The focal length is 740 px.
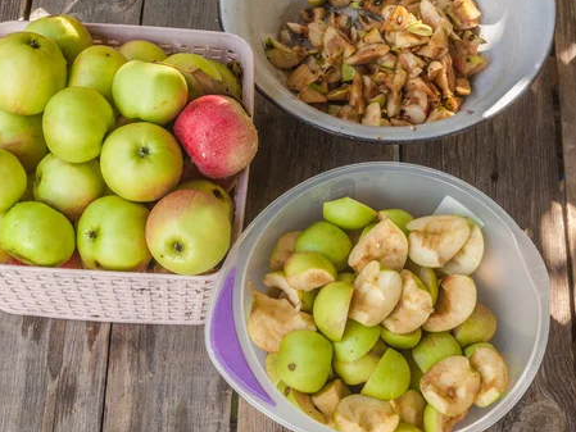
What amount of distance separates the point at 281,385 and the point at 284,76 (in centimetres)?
54

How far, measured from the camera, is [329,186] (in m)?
1.10

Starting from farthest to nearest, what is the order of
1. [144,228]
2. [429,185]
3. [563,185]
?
[563,185]
[429,185]
[144,228]

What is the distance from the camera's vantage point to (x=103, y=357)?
1126mm

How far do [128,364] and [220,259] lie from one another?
0.31 meters

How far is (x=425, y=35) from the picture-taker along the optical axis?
1.23 m

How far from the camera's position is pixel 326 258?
1.02m

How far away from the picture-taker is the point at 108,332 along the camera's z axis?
1142mm

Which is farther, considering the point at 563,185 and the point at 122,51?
the point at 563,185

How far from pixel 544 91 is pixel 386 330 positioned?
0.64 metres

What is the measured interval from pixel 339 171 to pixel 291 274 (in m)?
0.19

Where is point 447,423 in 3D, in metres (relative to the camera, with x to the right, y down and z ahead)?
(0.21, 0.27, 0.96)

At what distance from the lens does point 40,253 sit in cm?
89

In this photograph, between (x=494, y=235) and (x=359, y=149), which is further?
(x=359, y=149)

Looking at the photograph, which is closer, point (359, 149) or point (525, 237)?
point (525, 237)

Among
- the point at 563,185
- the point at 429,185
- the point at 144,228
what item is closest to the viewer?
the point at 144,228

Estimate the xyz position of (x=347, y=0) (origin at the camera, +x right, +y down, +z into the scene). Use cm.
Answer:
(11, -39, 134)

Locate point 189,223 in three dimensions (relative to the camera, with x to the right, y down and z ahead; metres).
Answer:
(-0.12, 0.01, 0.88)

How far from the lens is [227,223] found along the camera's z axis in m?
0.92

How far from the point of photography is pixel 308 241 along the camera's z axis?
3.40 feet

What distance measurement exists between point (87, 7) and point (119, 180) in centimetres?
62

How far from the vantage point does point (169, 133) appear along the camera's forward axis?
3.07 ft

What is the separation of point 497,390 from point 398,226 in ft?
0.84
